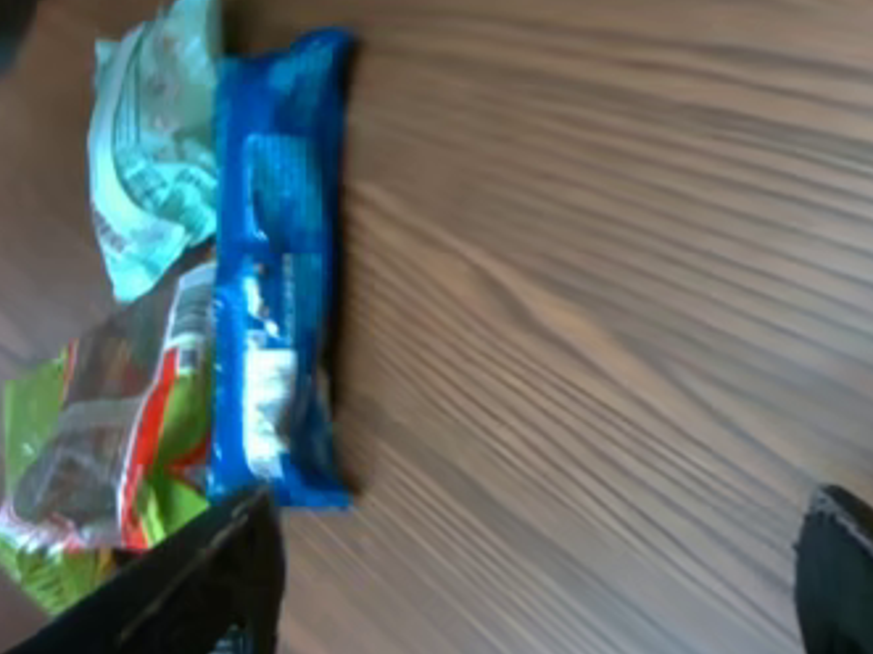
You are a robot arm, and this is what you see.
Operator: For alignment with the blue packet near (283, 88), would you move the gripper left or right?
Robot: left
Operator: What is the projected distance from the fingertips to the blue packet near (283, 88) along the approach direction (cm)? No need to be exact. Write numbers in words.
Robot: twenty-five centimetres
